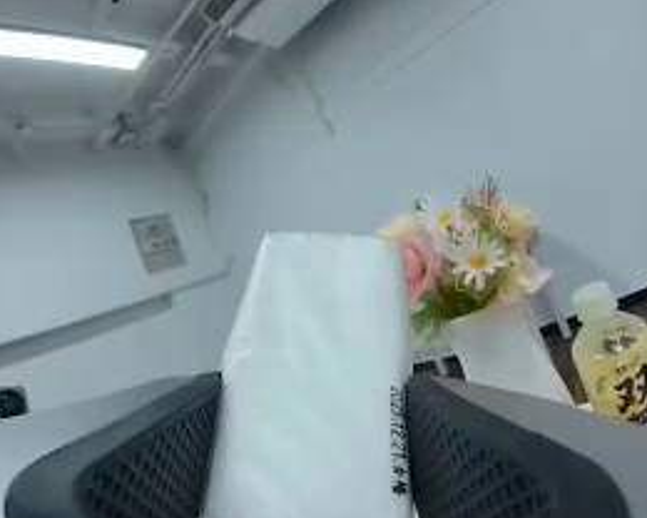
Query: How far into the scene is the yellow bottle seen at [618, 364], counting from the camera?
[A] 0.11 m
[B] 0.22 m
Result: [B] 0.22 m
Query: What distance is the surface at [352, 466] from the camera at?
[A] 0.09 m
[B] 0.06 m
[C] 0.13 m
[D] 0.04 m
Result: [A] 0.09 m
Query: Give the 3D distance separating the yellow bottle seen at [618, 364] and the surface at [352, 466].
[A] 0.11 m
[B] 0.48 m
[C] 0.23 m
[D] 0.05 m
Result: [C] 0.23 m
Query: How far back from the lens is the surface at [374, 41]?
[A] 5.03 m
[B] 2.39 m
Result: [B] 2.39 m
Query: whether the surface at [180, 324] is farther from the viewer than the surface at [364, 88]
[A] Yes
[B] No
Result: [A] Yes
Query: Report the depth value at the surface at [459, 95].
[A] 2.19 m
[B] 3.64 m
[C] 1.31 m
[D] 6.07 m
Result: [A] 2.19 m
